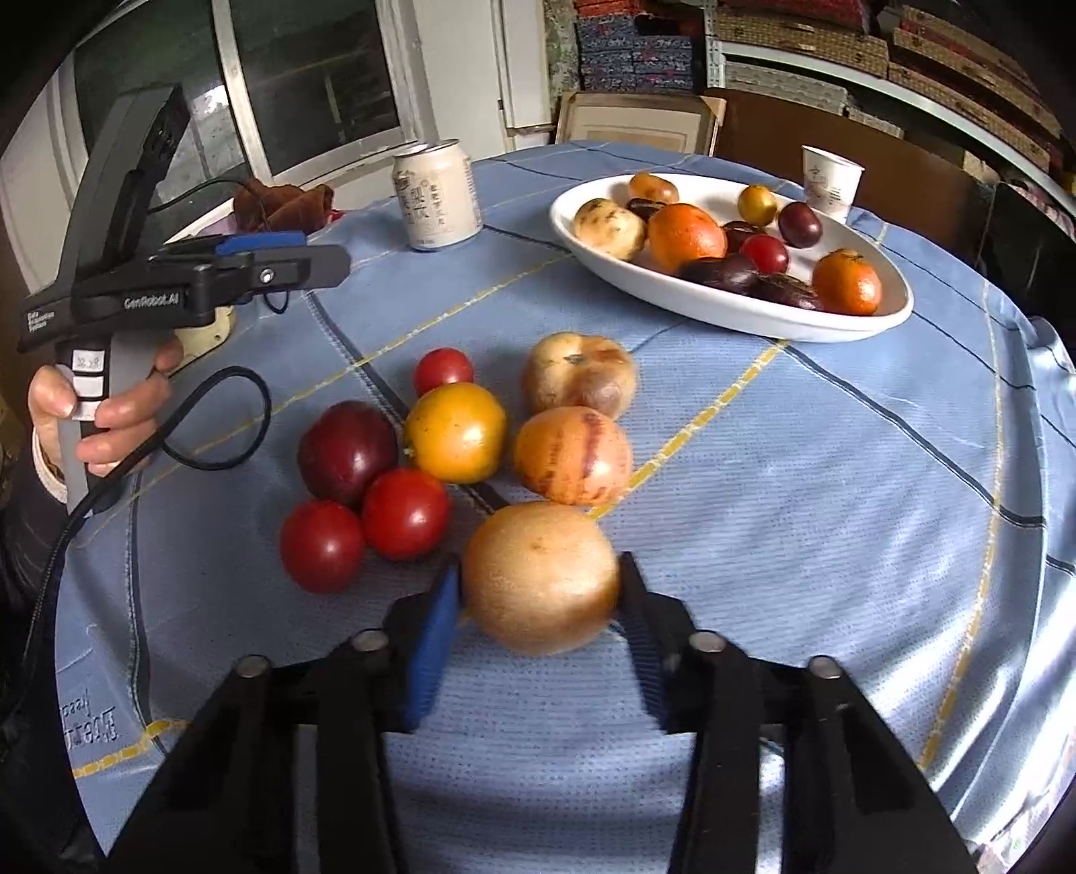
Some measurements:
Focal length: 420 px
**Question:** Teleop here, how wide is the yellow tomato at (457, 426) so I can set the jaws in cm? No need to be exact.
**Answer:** about 4 centimeters

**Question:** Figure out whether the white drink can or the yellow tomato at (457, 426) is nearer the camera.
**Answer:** the yellow tomato

